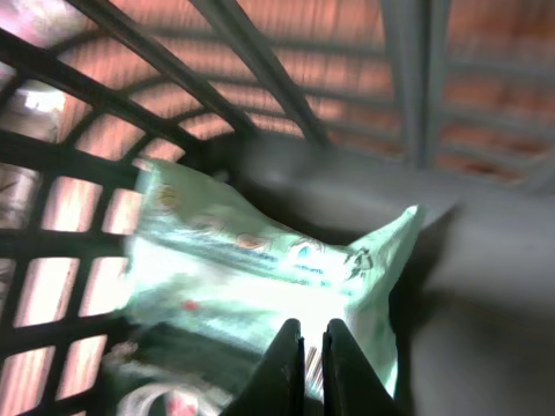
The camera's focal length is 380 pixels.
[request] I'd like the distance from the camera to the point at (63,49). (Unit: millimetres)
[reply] 99mm
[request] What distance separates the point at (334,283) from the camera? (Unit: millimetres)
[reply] 108mm
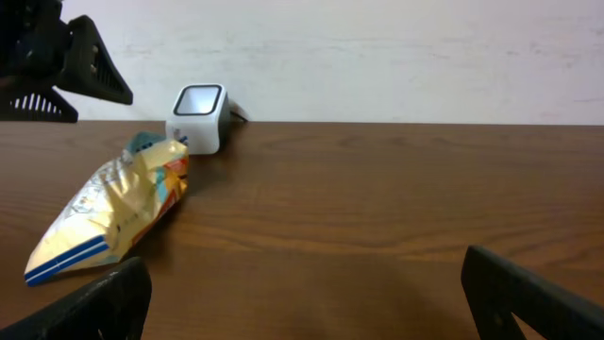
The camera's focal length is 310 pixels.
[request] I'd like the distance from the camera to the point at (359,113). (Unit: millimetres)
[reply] 592mm
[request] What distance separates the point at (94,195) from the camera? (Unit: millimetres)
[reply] 317mm
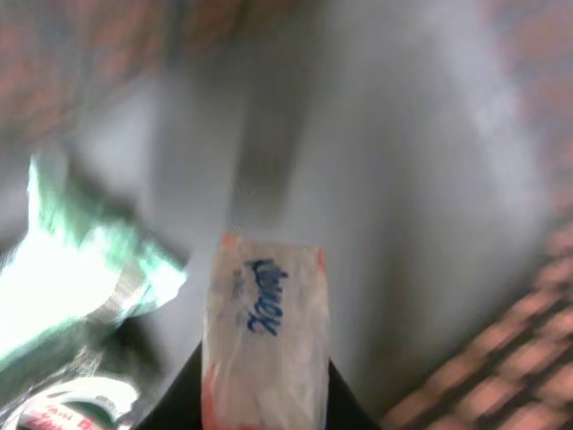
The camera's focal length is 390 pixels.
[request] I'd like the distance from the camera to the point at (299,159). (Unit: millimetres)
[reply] 223mm
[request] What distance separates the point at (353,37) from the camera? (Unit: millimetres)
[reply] 227mm
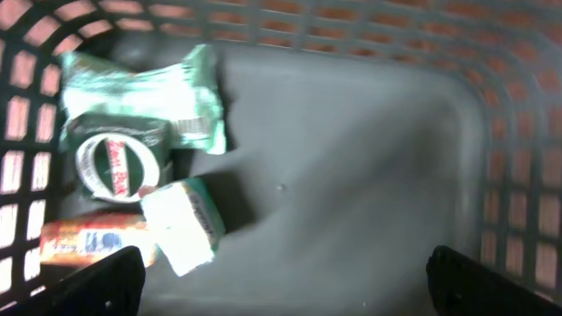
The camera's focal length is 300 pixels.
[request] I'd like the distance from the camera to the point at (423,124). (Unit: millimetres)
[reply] 269mm
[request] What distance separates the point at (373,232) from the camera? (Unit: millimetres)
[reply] 263mm
